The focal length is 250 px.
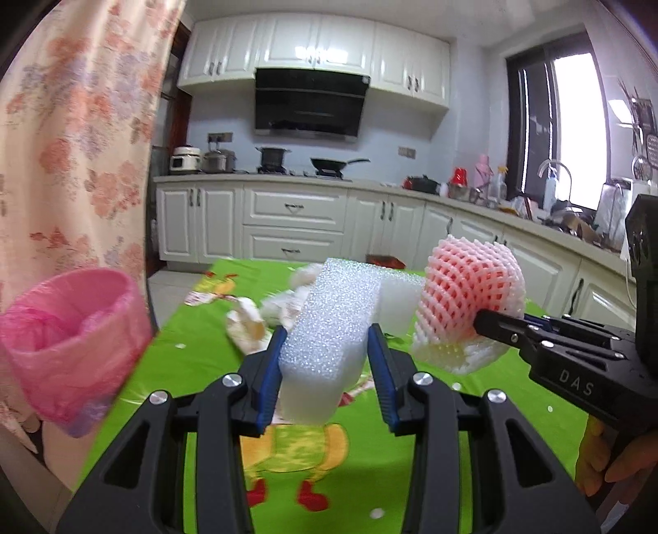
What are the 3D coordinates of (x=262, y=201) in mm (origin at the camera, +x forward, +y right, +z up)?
(1695, -455, 484)

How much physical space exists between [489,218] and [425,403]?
125.2 cm

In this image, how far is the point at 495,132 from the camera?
154.7 centimetres

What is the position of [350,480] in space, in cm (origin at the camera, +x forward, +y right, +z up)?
(15.4, 1.8, -17.2)

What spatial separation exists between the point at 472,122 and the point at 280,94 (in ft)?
5.229

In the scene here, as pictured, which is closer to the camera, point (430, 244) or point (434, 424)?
point (434, 424)

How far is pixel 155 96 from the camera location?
0.482 meters

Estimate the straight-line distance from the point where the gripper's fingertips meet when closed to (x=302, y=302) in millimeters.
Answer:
188

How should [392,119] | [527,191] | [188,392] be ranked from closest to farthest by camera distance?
1. [188,392]
2. [527,191]
3. [392,119]

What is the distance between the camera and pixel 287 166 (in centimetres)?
209.8

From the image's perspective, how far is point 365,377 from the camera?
0.898ft

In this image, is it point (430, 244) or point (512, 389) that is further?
point (430, 244)

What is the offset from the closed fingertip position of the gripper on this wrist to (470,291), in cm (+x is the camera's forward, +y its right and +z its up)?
(1.9, 9.5, 2.1)

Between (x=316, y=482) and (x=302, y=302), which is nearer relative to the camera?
(x=316, y=482)

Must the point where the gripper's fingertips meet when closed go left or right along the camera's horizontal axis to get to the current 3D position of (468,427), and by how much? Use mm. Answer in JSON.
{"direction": "right", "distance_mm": 48}

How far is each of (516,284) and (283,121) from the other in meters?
2.204

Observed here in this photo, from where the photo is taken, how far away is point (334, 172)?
6.142 feet

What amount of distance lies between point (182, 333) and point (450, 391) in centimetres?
33.8

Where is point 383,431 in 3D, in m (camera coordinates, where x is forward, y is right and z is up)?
(0.205, 0.054, -0.155)

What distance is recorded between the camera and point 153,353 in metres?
0.253

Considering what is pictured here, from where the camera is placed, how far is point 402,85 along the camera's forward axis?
1598 mm

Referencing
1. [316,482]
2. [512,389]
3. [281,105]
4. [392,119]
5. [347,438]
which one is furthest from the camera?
[392,119]

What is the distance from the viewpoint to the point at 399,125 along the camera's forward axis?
2.019m

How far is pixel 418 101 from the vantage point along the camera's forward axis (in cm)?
170.2

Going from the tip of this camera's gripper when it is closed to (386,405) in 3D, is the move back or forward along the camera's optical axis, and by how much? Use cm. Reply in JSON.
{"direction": "back", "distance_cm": 5.5}

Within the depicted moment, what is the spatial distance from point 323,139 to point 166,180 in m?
1.371

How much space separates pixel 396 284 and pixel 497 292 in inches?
2.88
